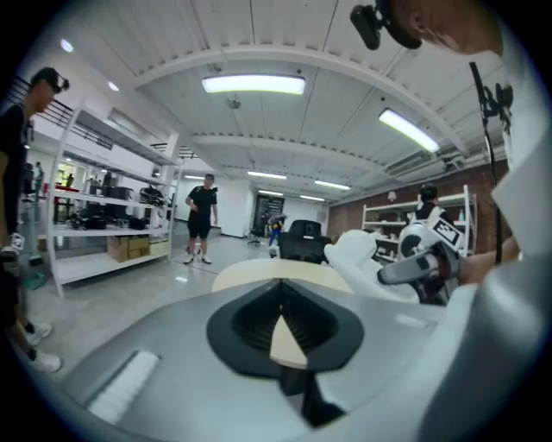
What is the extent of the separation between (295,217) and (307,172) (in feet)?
7.356

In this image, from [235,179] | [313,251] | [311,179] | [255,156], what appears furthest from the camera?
[235,179]

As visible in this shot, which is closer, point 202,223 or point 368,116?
point 368,116

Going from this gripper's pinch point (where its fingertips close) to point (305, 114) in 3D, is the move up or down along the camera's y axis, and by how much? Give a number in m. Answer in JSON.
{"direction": "up", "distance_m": 1.743}

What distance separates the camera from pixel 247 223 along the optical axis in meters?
5.891

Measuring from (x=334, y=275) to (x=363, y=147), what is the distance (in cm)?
274.3

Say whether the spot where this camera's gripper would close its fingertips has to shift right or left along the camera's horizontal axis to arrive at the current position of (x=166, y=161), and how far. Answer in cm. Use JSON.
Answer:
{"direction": "left", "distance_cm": 205.5}

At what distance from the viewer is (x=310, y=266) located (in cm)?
105.0

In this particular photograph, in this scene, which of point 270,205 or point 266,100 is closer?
point 266,100

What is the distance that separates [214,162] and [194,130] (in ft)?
5.291

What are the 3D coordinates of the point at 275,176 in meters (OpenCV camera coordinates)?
(-0.097, -1.281, 3.918)

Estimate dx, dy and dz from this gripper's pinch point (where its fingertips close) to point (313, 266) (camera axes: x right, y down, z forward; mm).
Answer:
(293, 368, 948)

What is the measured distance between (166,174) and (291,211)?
15.527 feet

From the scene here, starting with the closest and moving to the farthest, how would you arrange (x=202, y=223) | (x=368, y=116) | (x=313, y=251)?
(x=313, y=251), (x=368, y=116), (x=202, y=223)

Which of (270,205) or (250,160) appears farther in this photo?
(270,205)

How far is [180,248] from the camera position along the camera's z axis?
2757 mm

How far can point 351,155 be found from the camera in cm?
264.2

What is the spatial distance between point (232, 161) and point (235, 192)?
1.649 metres

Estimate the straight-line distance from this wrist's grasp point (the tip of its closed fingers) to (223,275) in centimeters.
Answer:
65.8

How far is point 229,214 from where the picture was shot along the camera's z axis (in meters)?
5.546

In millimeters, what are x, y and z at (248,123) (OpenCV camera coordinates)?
(-579, -1821, 2159)

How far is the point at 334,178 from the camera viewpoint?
4.320 meters

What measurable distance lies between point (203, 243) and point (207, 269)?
0.525 meters

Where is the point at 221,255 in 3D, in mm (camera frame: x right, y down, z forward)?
(-1470, 961, 3082)

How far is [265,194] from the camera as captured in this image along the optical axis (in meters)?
5.846

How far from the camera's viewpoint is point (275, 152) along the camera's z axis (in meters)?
3.188

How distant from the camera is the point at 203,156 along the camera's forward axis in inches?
128.83
